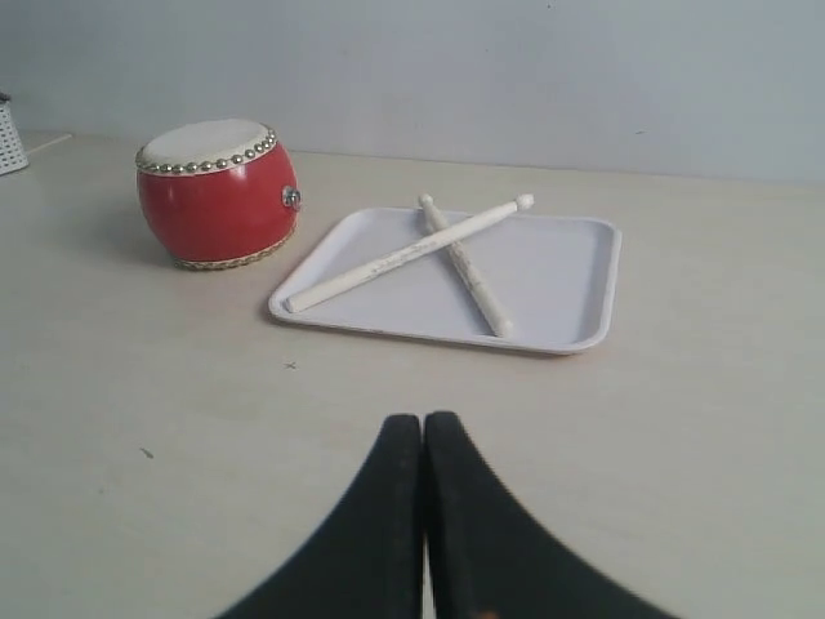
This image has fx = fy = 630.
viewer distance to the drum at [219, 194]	21.4 inches
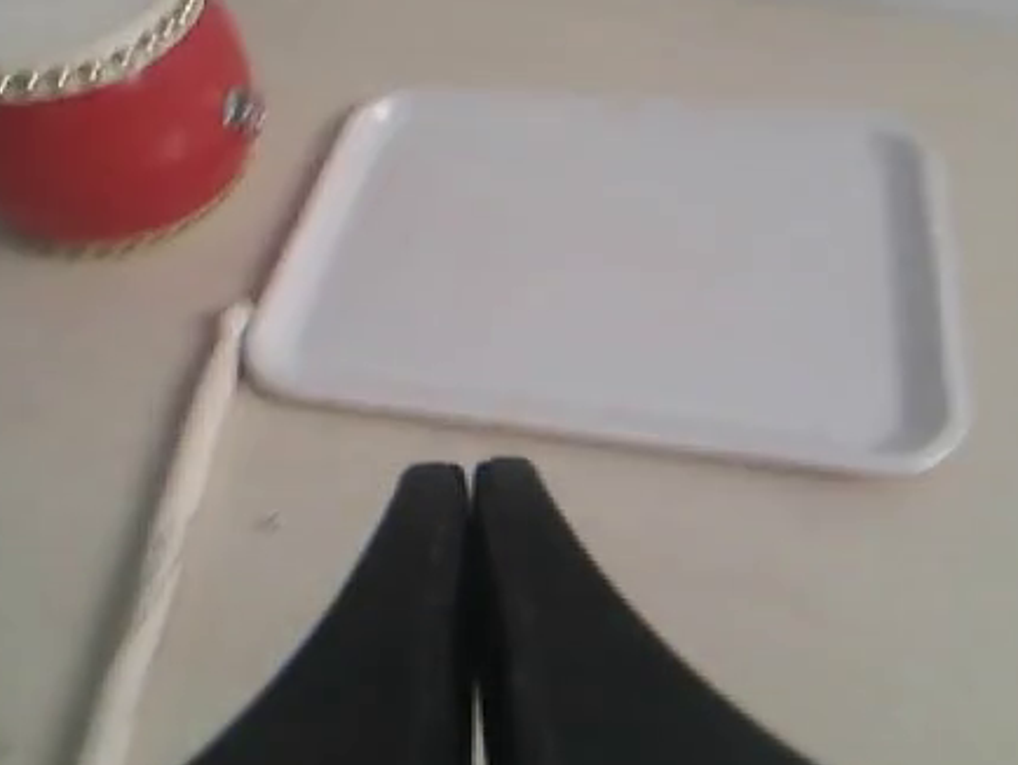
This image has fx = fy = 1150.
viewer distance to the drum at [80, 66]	18.0 inches
